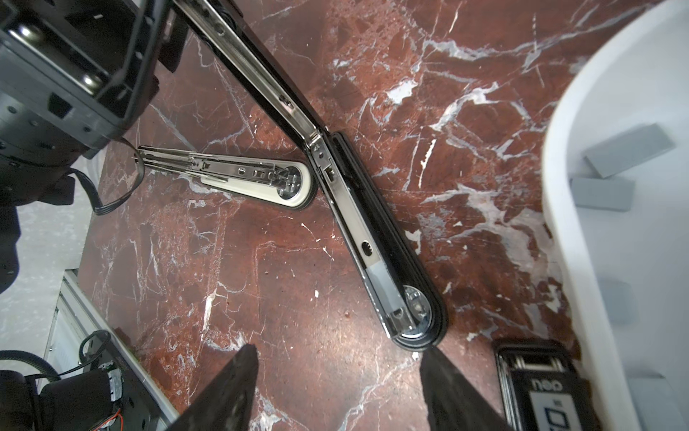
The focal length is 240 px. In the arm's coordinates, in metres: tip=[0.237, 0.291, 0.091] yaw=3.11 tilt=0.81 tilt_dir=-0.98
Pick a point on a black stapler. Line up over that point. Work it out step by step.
Black stapler: pixel (376, 238)
Going straight down, the gripper lands at: (385, 322)
Offset right in the picture ≈ -0.001 m
Offset up in the picture ≈ 0.047 m
Picture right, in the arm's axes = (cos(yaw), sin(yaw)) = (cos(3.11), sin(3.11)) = (-1.000, 0.032)
Picture up, in the arm's axes = (-sin(yaw), cos(yaw)) = (-0.032, -1.000)
Move = offset right · picture right + offset up · picture up = -0.001 · (-1.000, 0.032) + 0.047 · (-0.032, -1.000) = (-0.001, -0.047) m
Goal = tip + move = (0.237, 0.291) + (-0.001, -0.047) = (0.236, 0.244) m
Distance to move = √((-0.001)² + (-0.047)²) = 0.047 m
Lined up already (within 0.02 m)? 0.047 ≥ 0.02, so no
